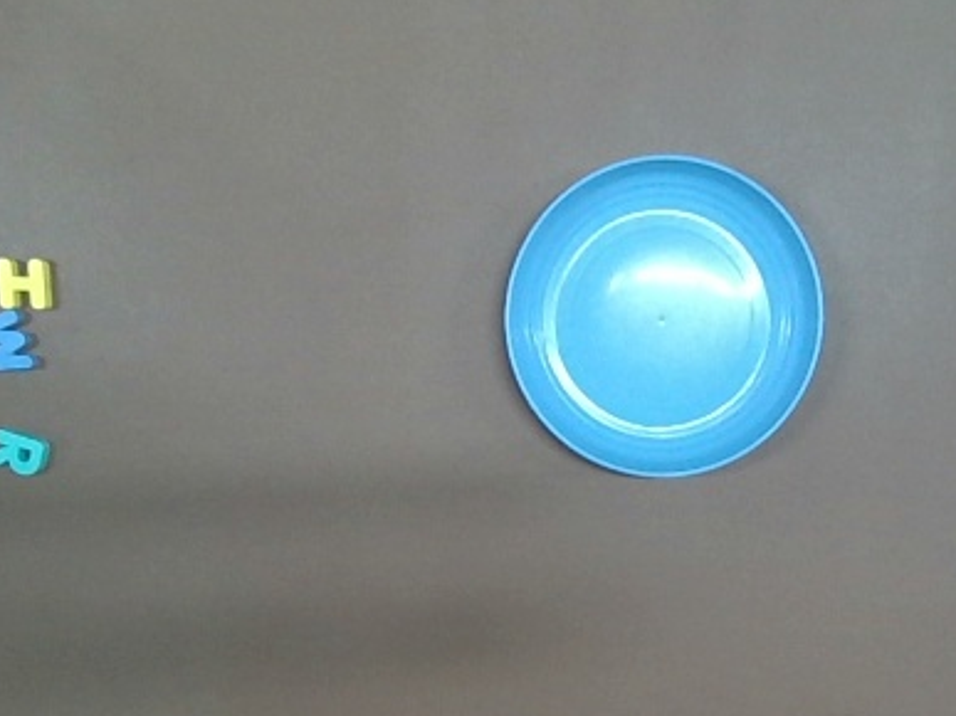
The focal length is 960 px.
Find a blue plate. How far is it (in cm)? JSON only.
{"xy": [668, 295], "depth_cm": 60.7}
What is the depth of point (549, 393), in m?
0.61
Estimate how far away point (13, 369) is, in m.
0.62
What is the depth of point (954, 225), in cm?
60.7
